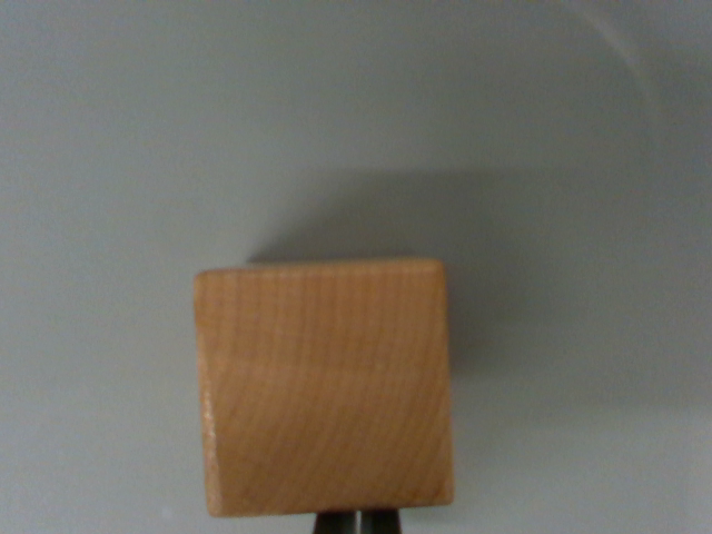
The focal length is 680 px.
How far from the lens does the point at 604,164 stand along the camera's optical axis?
0.529ft

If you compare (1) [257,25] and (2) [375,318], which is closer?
(2) [375,318]

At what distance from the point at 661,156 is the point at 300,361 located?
0.102 m

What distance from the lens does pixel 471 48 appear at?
0.524 ft

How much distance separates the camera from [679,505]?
16.6 cm

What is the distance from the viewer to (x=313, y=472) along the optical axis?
11.9cm

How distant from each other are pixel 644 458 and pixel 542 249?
0.184ft

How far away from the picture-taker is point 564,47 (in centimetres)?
16.0

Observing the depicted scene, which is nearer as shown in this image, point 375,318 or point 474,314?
point 375,318

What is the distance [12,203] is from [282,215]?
0.063 meters

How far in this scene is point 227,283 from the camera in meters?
0.117

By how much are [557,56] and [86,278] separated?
123mm

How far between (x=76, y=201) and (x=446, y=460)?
0.105m

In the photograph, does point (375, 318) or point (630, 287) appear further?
point (630, 287)

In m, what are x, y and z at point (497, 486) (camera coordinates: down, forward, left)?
(0.051, 0.165, -0.033)

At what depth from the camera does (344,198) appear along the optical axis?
16.2cm

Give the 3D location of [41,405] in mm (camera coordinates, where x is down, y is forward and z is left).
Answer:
(31, 164, 76)

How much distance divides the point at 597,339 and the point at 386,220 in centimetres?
5.8

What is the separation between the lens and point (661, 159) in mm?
161

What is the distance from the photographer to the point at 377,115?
161 millimetres

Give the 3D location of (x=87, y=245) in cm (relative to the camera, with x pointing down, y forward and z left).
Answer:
(-0.7, 16.2, 6.5)
